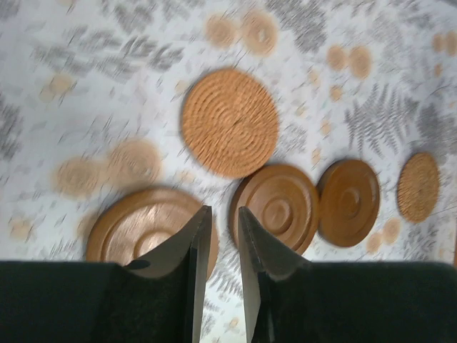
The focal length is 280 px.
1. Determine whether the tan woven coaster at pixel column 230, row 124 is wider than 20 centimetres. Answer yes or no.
No.
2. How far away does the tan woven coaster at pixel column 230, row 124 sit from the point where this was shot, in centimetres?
26
